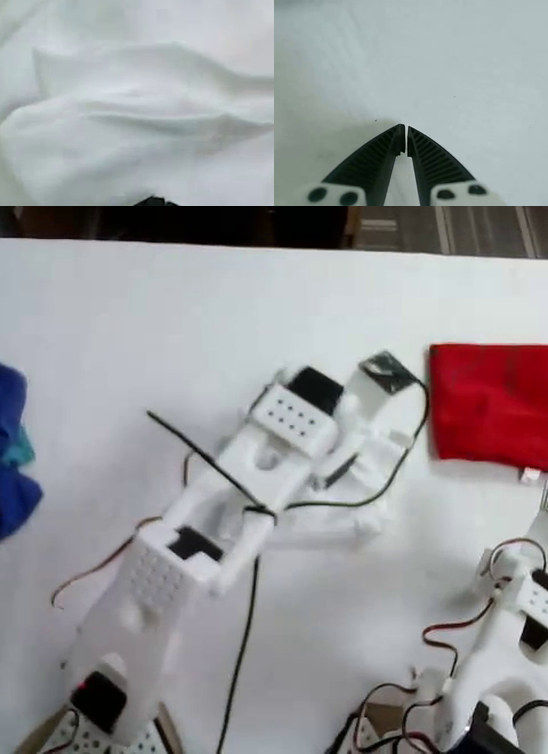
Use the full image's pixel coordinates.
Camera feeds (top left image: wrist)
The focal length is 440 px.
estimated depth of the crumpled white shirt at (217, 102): 140 millimetres
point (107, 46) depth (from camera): 141 millimetres
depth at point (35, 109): 145 millimetres
